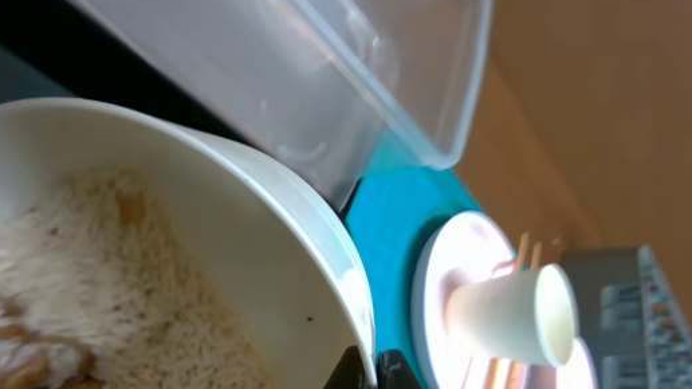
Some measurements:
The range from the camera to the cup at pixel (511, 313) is 31 centimeters.
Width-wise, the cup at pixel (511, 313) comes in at 7 centimeters.
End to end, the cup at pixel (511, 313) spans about 10 centimeters.
